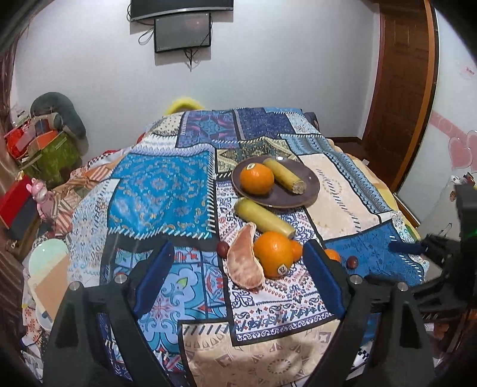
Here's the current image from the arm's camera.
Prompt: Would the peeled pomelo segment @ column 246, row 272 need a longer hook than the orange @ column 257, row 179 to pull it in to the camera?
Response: No.

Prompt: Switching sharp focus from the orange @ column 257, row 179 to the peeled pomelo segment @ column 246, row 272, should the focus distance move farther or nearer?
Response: Nearer.

